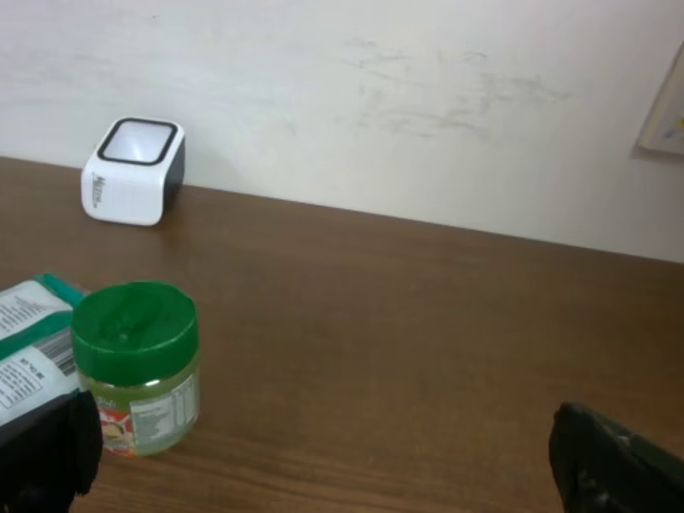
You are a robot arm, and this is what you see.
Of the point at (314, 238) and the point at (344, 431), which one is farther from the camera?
The point at (314, 238).
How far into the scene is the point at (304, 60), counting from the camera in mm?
546 mm.
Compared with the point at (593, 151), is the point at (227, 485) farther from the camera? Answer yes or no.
No.
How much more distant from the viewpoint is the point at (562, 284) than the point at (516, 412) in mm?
192 mm.
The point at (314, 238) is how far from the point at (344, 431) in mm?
278 mm.
